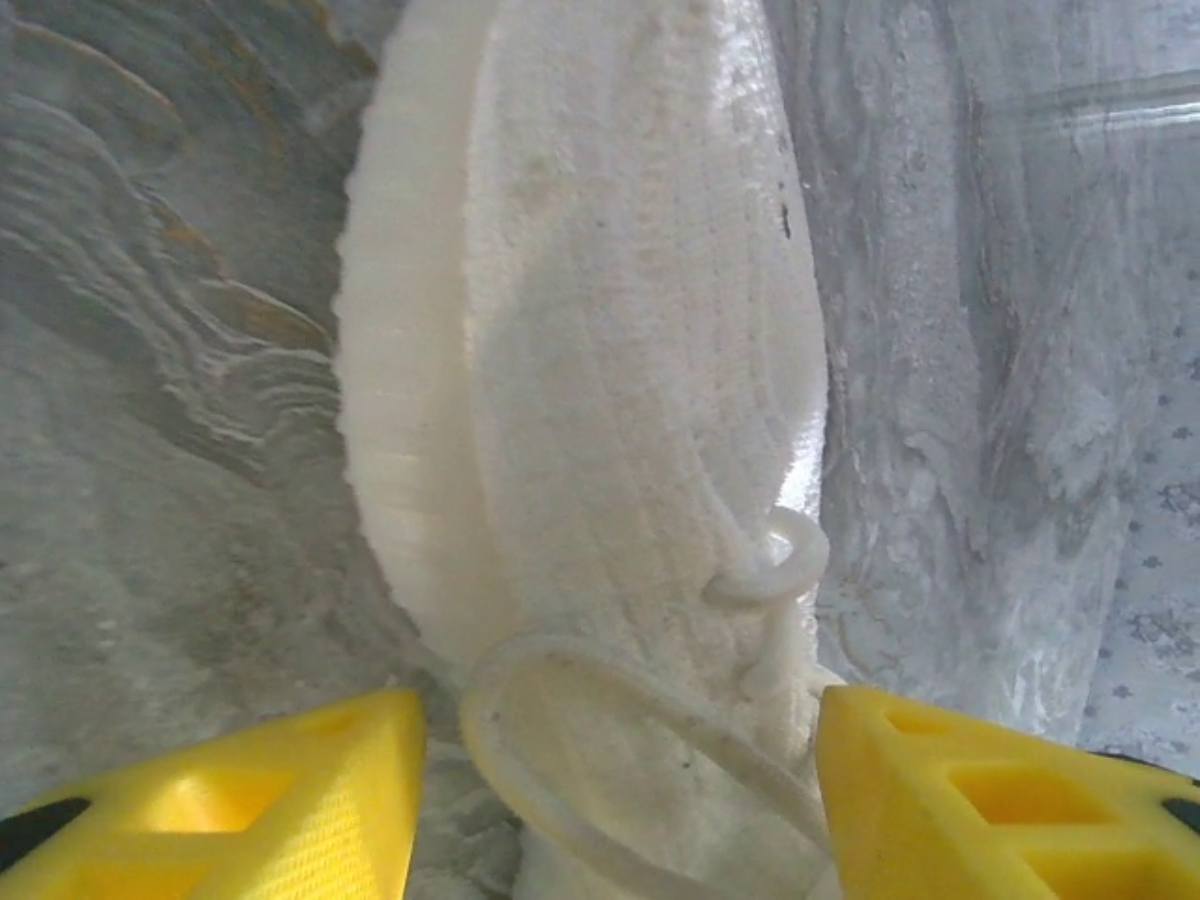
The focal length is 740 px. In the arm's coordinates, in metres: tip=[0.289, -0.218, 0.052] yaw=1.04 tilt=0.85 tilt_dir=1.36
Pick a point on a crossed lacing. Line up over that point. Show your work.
Crossed lacing: at (764, 591)
Spot straight below the gripper: (582, 708)
Gap right in the picture ≈ 0.021 m
Gap up in the picture ≈ 0.014 m
Picture right, in the arm's axes = (cos(yaw), sin(yaw)) = (cos(1.04), sin(1.04)) = (0.506, 0.862)
Picture up, in the arm's axes = (-sin(yaw), cos(yaw)) = (-0.862, 0.506)
Move = gap right × picture right + gap up × picture up = 0.021 × (0.506, 0.862) + 0.014 × (-0.862, 0.506) = (-0.001, 0.025) m
Goal = tip + move = (0.289, -0.218) + (-0.001, 0.025) = (0.288, -0.193) m
Distance to move = √((-0.001)² + 0.025²) = 0.025 m
Lined up already (within 0.02 m)? 0.025 ≥ 0.02, so no
